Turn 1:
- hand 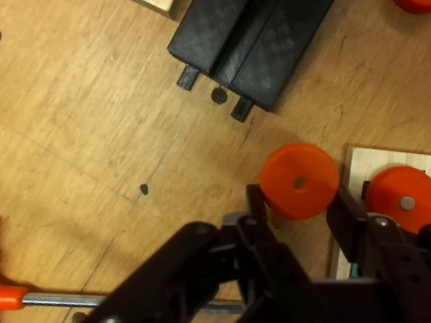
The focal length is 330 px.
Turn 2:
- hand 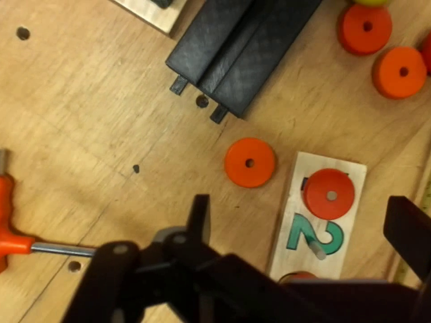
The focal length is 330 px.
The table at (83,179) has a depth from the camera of 25.1 centimetres.
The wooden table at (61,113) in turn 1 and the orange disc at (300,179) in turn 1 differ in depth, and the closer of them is the orange disc.
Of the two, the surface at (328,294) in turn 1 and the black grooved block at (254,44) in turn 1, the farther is the black grooved block at (254,44) in turn 1.
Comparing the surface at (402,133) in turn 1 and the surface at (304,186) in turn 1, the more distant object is the surface at (402,133) in turn 1.
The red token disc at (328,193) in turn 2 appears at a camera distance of 22.6 centimetres.
